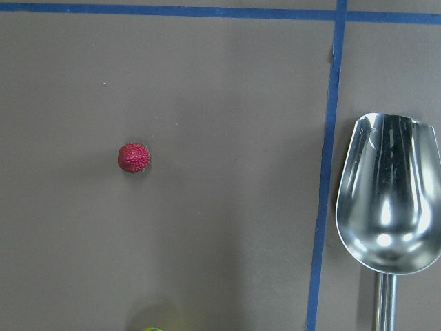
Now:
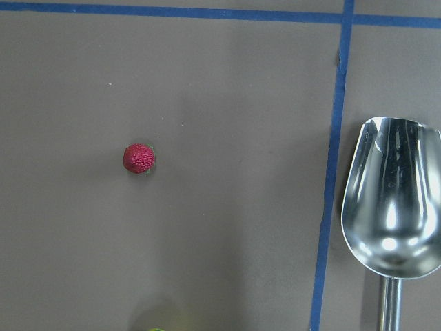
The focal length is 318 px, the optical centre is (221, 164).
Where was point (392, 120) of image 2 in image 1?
[386, 116]
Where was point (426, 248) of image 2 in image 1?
[420, 244]
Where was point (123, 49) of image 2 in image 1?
[117, 48]
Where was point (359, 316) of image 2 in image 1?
[355, 312]
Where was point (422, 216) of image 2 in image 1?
[417, 212]
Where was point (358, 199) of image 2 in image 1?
[353, 196]
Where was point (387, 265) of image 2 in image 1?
[382, 261]
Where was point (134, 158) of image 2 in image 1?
[128, 157]
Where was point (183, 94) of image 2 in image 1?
[177, 93]
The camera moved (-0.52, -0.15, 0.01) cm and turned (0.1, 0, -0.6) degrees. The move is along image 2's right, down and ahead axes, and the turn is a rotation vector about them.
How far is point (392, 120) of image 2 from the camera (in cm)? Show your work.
In image 1: (386, 116)
Lens distortion: small
With the camera's turn undone = (386, 116) rotated by (-0.1, 0, 0.6) degrees = (386, 118)
Shift in x = 386 - 392 = -6 px, too small to triangulate
Depth by eye ≈ 30.8 cm
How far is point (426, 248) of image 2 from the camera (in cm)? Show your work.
In image 1: (420, 244)
Lens distortion: small
With the camera's turn undone = (420, 244) rotated by (-0.1, 0, 0.6) degrees = (419, 247)
Shift in x = 419 - 426 = -7 px, too small to triangulate
Depth by eye ≈ 28.7 cm
